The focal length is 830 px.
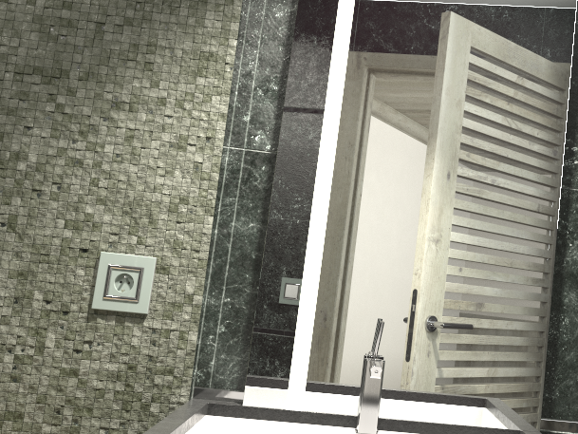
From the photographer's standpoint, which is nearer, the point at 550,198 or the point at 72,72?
the point at 550,198

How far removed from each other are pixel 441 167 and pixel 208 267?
0.59m

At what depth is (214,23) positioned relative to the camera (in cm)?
205

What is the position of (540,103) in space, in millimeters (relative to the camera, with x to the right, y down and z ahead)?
(602, -274, 1929)

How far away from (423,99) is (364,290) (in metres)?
0.47

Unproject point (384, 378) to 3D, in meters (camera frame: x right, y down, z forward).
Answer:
(0.22, 0.37, 1.91)

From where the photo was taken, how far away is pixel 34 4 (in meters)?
2.09

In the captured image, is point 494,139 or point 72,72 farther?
point 72,72

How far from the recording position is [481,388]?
1889 millimetres

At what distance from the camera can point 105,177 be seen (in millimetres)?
2038

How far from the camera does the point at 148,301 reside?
2.00 m

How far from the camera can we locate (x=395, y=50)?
6.45ft

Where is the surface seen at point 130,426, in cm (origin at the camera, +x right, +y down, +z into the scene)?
(-34, 47, 199)

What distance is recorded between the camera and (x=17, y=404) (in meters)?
2.01

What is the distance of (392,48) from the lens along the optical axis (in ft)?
6.45

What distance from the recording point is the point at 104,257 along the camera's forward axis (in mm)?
2014

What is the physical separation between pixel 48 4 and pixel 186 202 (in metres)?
0.57

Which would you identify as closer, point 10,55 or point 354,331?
point 354,331

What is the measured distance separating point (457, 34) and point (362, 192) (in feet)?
1.48

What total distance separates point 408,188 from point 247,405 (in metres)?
0.61

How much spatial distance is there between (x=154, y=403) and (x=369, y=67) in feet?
2.98
